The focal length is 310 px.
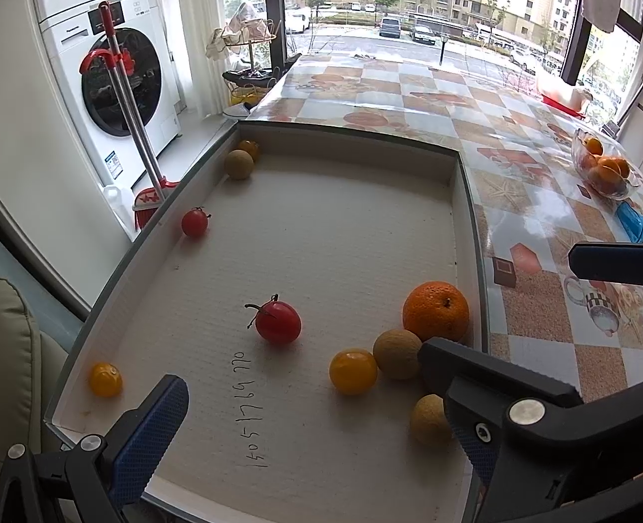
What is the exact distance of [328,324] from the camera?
17.2 cm

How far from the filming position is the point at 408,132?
1.063 ft

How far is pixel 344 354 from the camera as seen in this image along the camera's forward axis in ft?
0.46

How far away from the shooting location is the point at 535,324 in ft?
0.57

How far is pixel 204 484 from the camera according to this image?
0.372 ft

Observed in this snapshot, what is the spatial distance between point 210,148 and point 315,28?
4.20m

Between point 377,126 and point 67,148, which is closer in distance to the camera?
point 377,126

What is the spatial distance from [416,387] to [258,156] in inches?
9.30

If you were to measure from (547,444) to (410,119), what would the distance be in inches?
15.12

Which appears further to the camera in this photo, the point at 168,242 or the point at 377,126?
the point at 377,126

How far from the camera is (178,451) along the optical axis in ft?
0.40

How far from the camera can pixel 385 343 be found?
0.467ft

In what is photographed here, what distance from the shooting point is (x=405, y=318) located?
0.16 m

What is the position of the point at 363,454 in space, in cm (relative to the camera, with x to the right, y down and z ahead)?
(2.1, 9.2, 12.6)

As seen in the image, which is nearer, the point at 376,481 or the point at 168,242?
the point at 376,481

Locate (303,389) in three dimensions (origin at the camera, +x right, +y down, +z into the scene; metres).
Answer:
(-0.009, 0.065, 0.147)

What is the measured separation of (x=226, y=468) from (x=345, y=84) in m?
0.49
